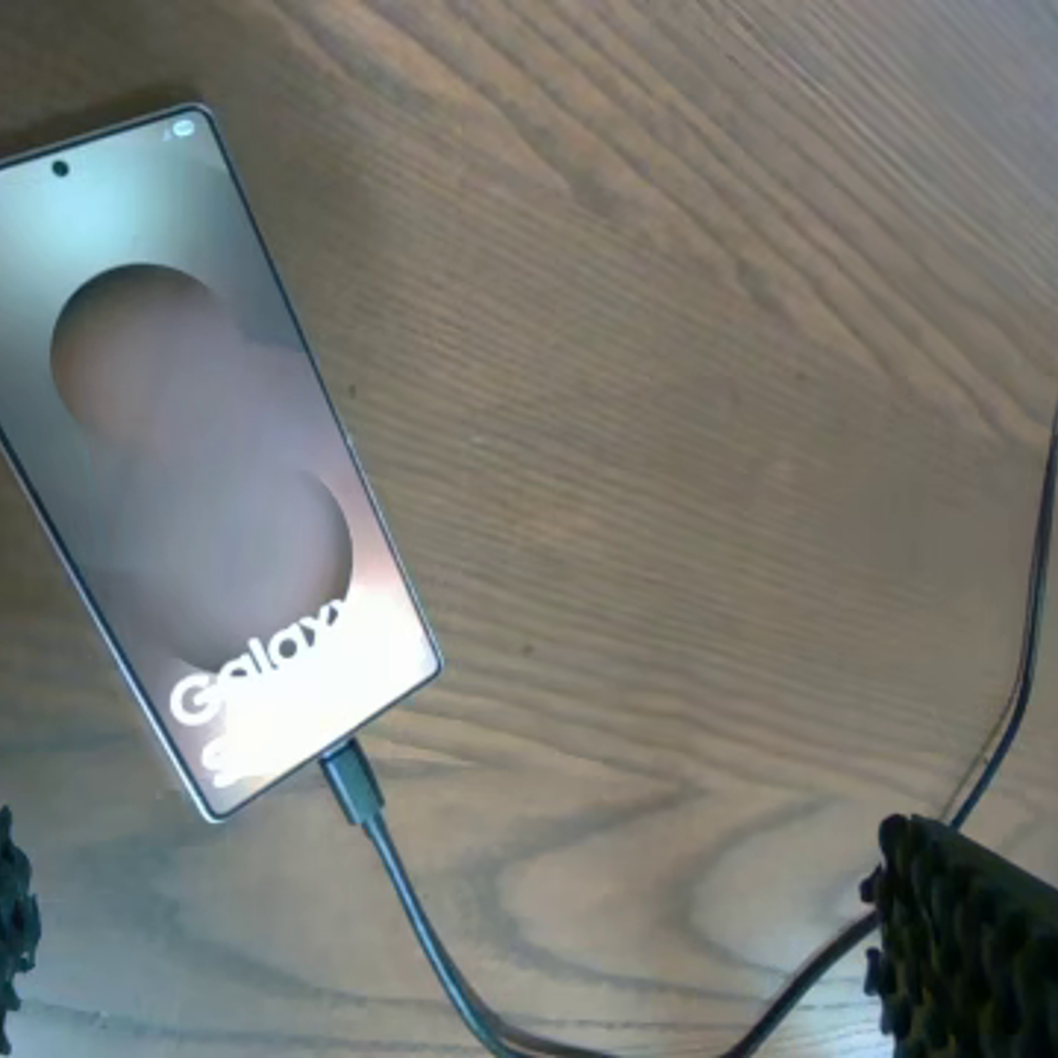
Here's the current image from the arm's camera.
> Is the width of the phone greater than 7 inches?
no
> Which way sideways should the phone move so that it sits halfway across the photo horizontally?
right
